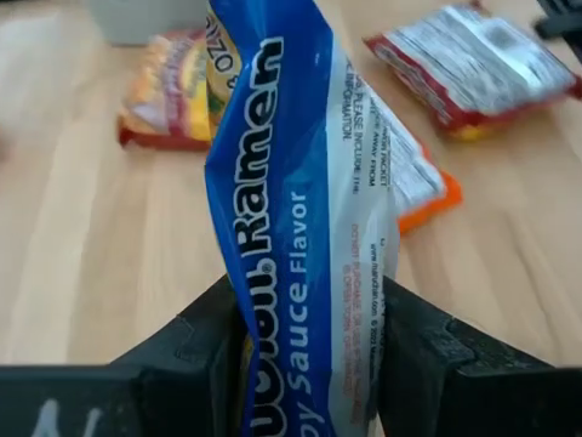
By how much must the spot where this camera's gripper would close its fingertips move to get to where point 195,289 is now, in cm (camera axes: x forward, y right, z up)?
(15.6, -6.9, -2.8)

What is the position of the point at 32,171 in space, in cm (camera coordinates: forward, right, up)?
(33.1, -22.8, 4.1)

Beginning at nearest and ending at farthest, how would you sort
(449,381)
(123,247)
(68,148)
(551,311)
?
(449,381), (551,311), (123,247), (68,148)

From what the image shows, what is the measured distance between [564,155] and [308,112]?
11.84 inches

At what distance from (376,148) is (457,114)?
9.52 inches

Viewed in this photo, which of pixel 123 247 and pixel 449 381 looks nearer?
pixel 449 381

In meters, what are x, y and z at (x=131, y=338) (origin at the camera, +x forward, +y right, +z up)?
(0.251, -0.105, -0.079)

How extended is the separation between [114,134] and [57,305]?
0.159m

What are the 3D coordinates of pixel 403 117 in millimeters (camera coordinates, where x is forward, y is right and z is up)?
(330, 92, 83)

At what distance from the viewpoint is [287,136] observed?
0.244 feet

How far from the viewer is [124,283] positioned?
0.889 feet

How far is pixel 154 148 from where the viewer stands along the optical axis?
0.331m

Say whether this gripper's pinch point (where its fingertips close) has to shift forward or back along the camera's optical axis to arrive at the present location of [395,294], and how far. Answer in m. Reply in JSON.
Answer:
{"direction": "back", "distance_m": 0.023}

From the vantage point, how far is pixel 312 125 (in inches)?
2.96

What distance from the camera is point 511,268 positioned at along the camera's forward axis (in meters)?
0.259

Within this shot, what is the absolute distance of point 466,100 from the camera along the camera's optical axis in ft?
0.943

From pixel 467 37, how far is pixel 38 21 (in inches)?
18.43

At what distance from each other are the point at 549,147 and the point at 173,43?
0.317 meters

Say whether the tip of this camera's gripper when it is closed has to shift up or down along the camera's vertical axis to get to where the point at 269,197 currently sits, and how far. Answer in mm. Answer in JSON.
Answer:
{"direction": "up", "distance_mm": 24}

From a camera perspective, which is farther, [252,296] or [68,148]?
[68,148]

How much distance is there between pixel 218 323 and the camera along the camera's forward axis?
0.235 feet

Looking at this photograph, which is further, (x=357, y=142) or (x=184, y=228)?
(x=184, y=228)

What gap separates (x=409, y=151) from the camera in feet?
0.893

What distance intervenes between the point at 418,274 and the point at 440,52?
17.3cm

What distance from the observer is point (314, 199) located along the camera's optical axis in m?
0.074

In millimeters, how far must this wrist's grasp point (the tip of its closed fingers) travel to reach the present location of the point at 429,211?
181

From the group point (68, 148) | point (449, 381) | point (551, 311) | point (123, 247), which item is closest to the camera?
point (449, 381)
